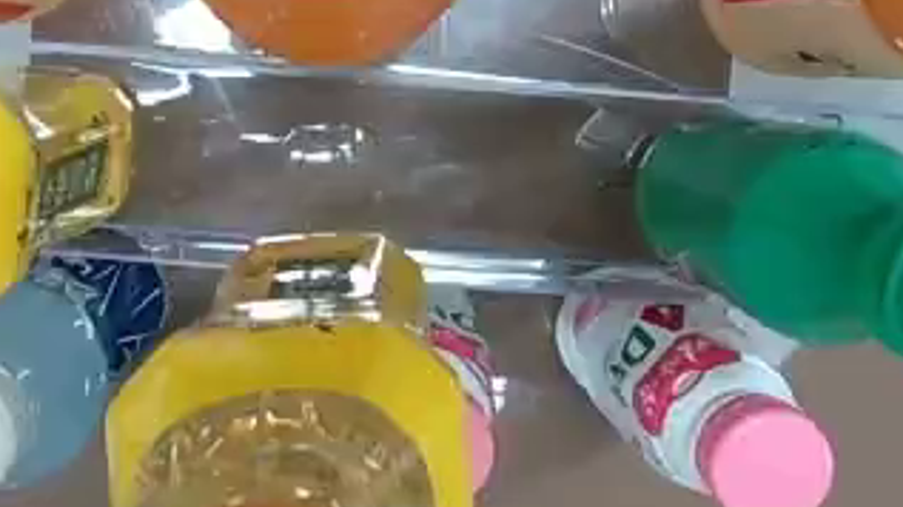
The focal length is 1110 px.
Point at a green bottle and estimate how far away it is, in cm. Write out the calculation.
Pixel: (821, 226)
Endpoints: (839, 343), (902, 154)
Apparent span = √((902 - 839)² + (343 - 154)²) = 199 px
Actual span ≈ 5.7 cm
Distance = focal length · actual span / apparent span = 1110 · 5.7 / 199 = 31.8 cm
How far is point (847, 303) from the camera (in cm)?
30.9
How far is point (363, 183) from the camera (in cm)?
49.4
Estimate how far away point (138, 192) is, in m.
0.49
